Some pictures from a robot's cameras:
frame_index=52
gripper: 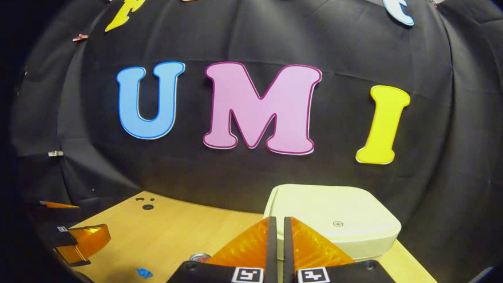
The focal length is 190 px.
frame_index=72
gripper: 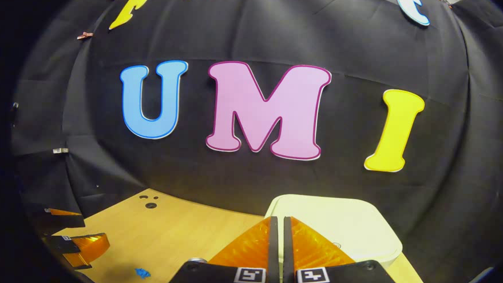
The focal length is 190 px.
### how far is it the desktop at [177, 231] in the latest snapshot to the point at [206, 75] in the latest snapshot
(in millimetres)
612

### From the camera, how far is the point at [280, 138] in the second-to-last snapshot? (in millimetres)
553

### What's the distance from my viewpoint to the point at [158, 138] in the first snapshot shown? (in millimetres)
634

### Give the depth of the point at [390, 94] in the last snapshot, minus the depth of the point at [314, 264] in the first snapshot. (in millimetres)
316

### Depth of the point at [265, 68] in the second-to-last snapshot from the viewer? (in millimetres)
502

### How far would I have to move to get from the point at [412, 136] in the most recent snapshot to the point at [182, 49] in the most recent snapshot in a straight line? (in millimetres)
809

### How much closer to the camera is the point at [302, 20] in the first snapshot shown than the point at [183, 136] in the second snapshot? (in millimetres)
169

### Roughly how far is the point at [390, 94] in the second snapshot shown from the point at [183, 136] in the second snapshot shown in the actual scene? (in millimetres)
675

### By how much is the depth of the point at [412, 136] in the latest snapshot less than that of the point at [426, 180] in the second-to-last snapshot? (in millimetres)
70

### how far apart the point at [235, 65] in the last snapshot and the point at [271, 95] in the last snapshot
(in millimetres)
147

